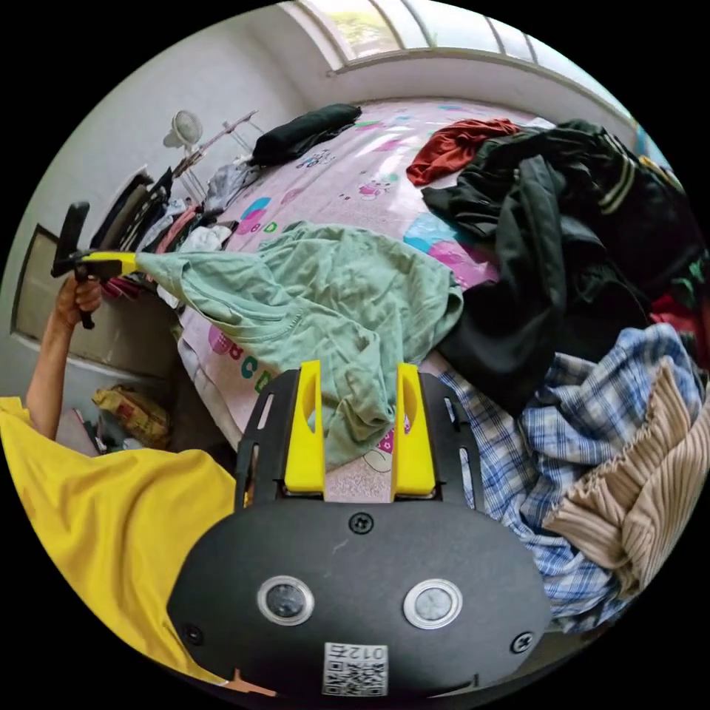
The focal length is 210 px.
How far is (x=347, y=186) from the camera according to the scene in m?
0.572

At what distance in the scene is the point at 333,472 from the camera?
1.146ft

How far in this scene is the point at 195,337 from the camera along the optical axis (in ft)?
1.979

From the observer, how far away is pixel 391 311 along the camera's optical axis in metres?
0.394

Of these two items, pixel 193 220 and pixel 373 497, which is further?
pixel 193 220

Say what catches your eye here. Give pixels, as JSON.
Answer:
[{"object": "blue plaid shirt", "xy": [547, 458]}, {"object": "beige ribbed knit", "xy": [643, 503]}]

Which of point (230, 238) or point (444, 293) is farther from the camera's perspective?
point (230, 238)

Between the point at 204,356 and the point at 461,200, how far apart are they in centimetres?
83.7

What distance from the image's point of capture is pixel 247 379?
0.461 metres

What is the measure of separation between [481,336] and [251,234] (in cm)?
86.5

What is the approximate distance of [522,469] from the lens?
247 mm

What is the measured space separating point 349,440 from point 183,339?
0.764 m

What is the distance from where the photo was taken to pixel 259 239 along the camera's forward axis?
61.5cm

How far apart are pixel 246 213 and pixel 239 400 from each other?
91.9cm

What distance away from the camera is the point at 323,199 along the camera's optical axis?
585mm

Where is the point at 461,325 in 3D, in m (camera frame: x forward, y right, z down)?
(0.333, 0.186, -0.066)

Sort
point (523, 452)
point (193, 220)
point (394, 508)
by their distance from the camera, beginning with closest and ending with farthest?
point (394, 508) < point (523, 452) < point (193, 220)

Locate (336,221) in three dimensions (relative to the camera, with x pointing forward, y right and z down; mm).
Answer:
(526, -56, -415)
